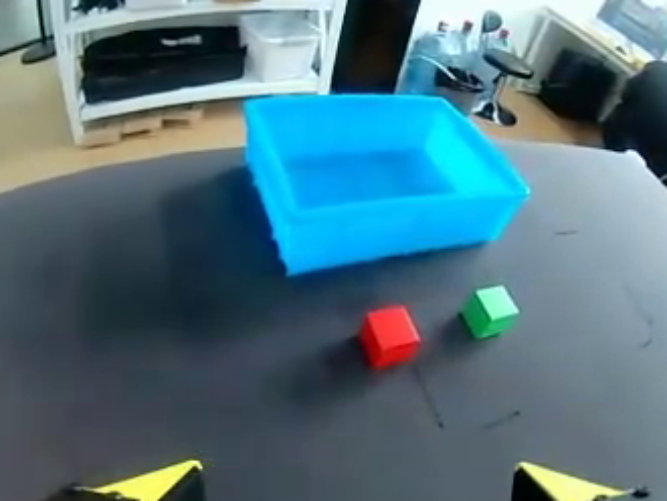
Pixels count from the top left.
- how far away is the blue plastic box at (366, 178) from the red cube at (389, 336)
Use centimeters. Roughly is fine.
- 20 cm
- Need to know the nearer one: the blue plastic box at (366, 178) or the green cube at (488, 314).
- the green cube
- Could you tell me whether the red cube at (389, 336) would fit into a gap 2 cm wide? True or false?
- false
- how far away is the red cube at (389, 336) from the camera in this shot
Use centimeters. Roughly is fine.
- 29 cm
